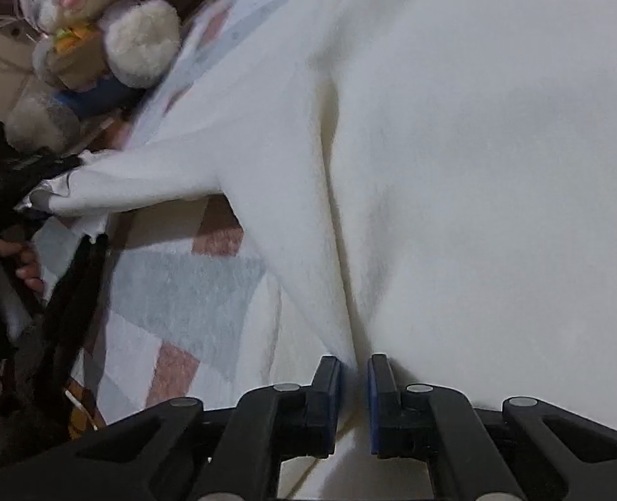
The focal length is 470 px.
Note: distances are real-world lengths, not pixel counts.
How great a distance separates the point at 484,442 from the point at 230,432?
4.4 centimetres

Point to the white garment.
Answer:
(555,109)

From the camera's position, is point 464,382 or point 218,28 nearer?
point 464,382

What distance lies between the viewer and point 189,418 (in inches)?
3.33

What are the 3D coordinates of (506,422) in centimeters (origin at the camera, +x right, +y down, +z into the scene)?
(3.9, 3.5, 8.5)

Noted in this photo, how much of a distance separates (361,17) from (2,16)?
0.859m

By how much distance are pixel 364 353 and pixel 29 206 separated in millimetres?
384

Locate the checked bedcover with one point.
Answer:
[186, 304]

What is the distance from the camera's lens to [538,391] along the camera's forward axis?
10.6cm

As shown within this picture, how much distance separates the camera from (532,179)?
0.126 metres

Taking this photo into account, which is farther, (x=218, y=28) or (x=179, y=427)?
(x=218, y=28)

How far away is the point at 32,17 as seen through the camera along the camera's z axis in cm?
61.2

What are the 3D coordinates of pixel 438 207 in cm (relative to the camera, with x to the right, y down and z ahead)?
(4.2, -1.4, 14.7)

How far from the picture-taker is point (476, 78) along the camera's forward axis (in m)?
0.150

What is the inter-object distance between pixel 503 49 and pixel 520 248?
75mm

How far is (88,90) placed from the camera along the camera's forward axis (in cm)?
68.3

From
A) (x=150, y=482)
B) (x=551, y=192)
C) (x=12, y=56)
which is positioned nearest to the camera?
(x=150, y=482)

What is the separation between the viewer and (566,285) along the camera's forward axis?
11.0 centimetres

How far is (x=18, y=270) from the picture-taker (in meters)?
0.375
